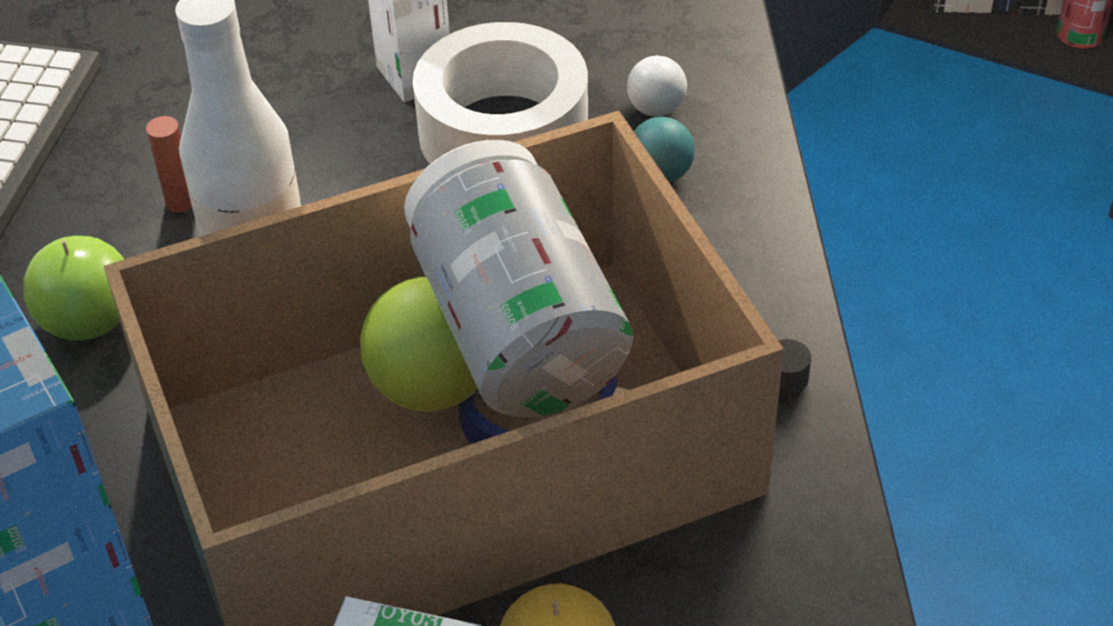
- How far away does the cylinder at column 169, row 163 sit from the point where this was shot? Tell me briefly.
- Estimated at 1108 mm.
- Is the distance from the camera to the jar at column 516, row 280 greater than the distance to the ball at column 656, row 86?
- no
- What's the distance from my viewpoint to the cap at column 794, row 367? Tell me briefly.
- About 1010 mm.
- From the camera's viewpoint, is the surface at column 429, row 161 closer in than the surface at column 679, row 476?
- no
